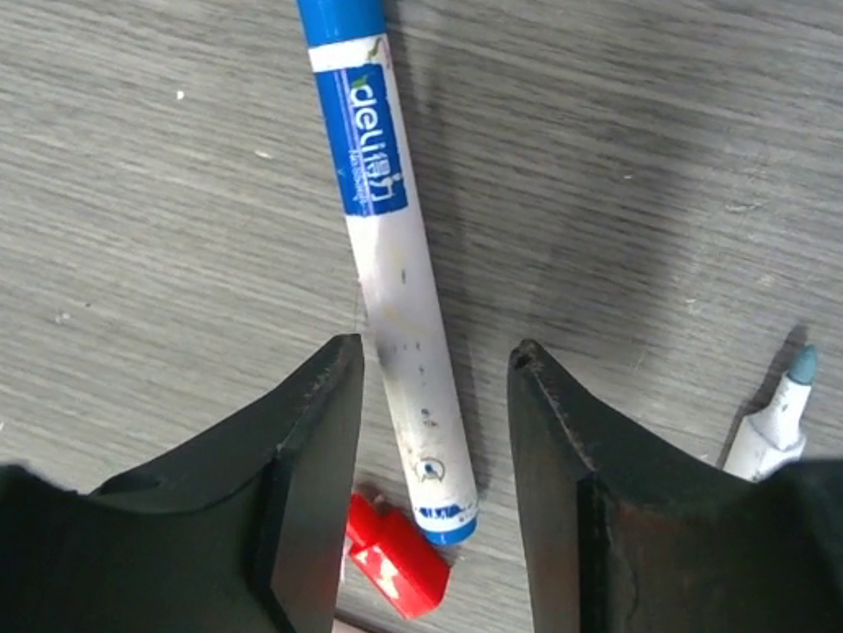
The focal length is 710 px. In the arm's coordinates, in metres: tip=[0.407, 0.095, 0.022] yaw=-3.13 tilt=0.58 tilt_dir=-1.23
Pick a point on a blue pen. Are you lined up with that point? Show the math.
Blue pen: pixel (389, 259)
Spot straight below the gripper: (429, 352)
Offset right in the image ≈ -0.007 m
Offset up in the image ≈ 0.023 m
Image right, in the arm's axes = (cos(yaw), sin(yaw)) = (cos(-3.13), sin(-3.13)) = (-1.000, -0.012)
Image up, in the arm's axes = (-sin(yaw), cos(yaw)) = (0.012, -1.000)
Move = offset right × image right + offset up × image up = -0.007 × (-1.000, -0.012) + 0.023 × (0.012, -1.000) = (0.007, -0.023) m
New position = tip + move = (0.407, 0.095) + (0.007, -0.023) = (0.414, 0.072) m
Length of the move = √(0.007² + (-0.023)²) = 0.024 m
Lined up (within 0.02 m)? 0.024 ≥ 0.02, so no
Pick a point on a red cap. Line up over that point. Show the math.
Red cap: pixel (402, 561)
Spot straight below the gripper: (429, 352)
Offset right in the image ≈ -0.008 m
Offset up in the image ≈ -0.058 m
Image right, in the arm's axes = (cos(yaw), sin(yaw)) = (cos(-3.13), sin(-3.13)) = (-1.000, -0.012)
Image up, in the arm's axes = (-sin(yaw), cos(yaw)) = (0.012, -1.000)
Move = offset right × image right + offset up × image up = -0.008 × (-1.000, -0.012) + (-0.058) × (0.012, -1.000) = (0.007, 0.058) m
New position = tip + move = (0.407, 0.095) + (0.007, 0.058) = (0.414, 0.153) m
Length of the move = √(0.007² + 0.058²) = 0.058 m
Lined up already (within 0.02 m)? 0.058 ≥ 0.02, so no
